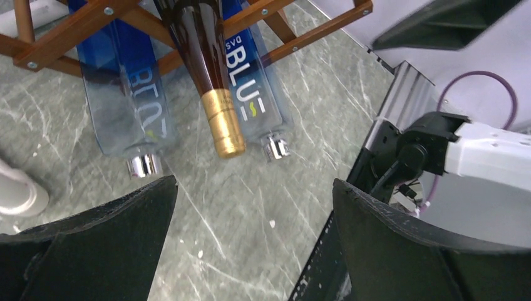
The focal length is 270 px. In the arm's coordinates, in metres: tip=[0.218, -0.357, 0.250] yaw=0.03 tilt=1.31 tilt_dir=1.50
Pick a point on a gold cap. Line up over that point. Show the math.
Gold cap: pixel (229, 141)
Going straight down, the gripper lands at: (197, 230)
Offset right in the image ~ 0.003 m
Offset up in the image ~ 0.065 m
Image right, in the arm's axes = (cos(yaw), sin(yaw)) = (cos(0.03), sin(0.03)) = (1.000, 0.030)
Image up, in the arm's axes = (-sin(yaw), cos(yaw)) = (-0.030, 1.000)
Move = offset right * image right + offset up * image up = 0.003 * (1.000, 0.030) + 0.065 * (-0.030, 1.000) = (0.001, 0.065) m
Goal = tip + move = (0.218, -0.357) + (0.001, 0.065) = (0.219, -0.292) m
Length of the move = sqrt(0.001**2 + 0.065**2) = 0.065 m
Already lined up (within 0.02 m)? 0.065 >= 0.02, so no
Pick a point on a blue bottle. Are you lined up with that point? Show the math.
Blue bottle: pixel (126, 97)
Going straight down, the gripper lands at: (197, 230)
Offset right in the image ~ -0.102 m
Offset up in the image ~ 0.130 m
Image right, in the arm's axes = (cos(yaw), sin(yaw)) = (cos(0.03), sin(0.03)) = (1.000, 0.030)
Image up, in the arm's axes = (-sin(yaw), cos(yaw)) = (-0.030, 1.000)
Move = offset right * image right + offset up * image up = -0.102 * (1.000, 0.030) + 0.130 * (-0.030, 1.000) = (-0.106, 0.127) m
Goal = tip + move = (0.218, -0.357) + (-0.106, 0.127) = (0.112, -0.230) m
Length of the move = sqrt((-0.106)**2 + 0.127**2) = 0.165 m
Lined up (within 0.02 m)? 0.165 >= 0.02, so no
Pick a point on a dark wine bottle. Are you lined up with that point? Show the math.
Dark wine bottle: pixel (192, 20)
Going straight down, the gripper lands at: (197, 230)
Offset right in the image ~ -0.046 m
Offset up in the image ~ 0.174 m
Image right, in the arm's axes = (cos(yaw), sin(yaw)) = (cos(0.03), sin(0.03)) = (1.000, 0.030)
Image up, in the arm's axes = (-sin(yaw), cos(yaw)) = (-0.030, 1.000)
Move = offset right * image right + offset up * image up = -0.046 * (1.000, 0.030) + 0.174 * (-0.030, 1.000) = (-0.051, 0.173) m
Goal = tip + move = (0.218, -0.357) + (-0.051, 0.173) = (0.167, -0.184) m
Length of the move = sqrt((-0.051)**2 + 0.173**2) = 0.180 m
Lined up (within 0.02 m)? 0.180 >= 0.02, so no
